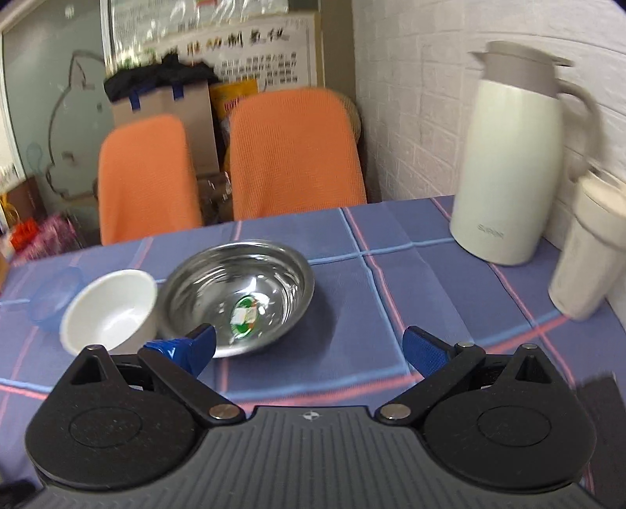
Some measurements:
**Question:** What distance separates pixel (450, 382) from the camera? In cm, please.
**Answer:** 6.6cm

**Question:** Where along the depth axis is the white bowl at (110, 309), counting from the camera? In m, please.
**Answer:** 0.255m

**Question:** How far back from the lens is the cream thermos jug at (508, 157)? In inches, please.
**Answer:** 9.8in

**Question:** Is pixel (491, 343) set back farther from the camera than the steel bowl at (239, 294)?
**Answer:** No

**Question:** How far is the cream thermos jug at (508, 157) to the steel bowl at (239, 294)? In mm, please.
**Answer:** 317mm

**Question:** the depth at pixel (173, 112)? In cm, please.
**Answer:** 89.6cm

